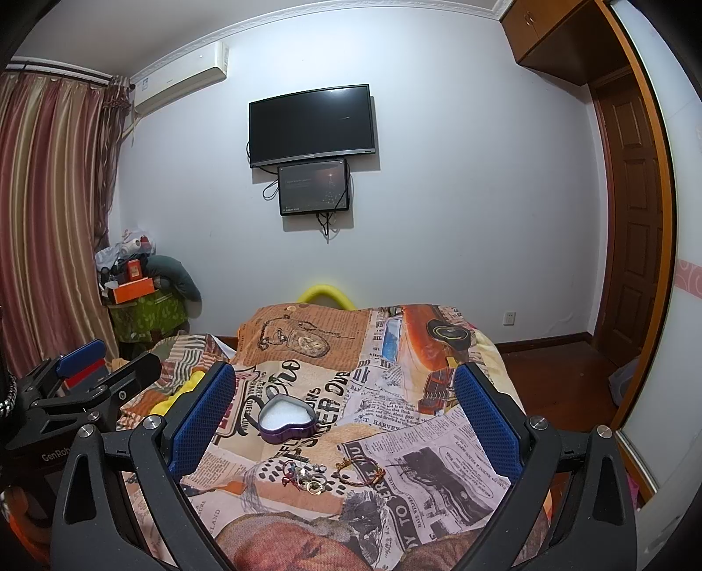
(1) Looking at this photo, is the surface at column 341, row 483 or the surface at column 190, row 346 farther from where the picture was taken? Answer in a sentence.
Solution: Checking the surface at column 341, row 483 against the surface at column 190, row 346, the farther from the camera turns out to be the surface at column 190, row 346.
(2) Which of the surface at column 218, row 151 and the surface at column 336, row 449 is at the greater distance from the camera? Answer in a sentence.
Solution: When the surface at column 218, row 151 and the surface at column 336, row 449 are compared by camera distance, the farther is the surface at column 218, row 151.
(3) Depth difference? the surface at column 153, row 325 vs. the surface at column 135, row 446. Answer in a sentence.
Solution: In this image, the surface at column 153, row 325 is behind the surface at column 135, row 446 by roughly 52.6 in.
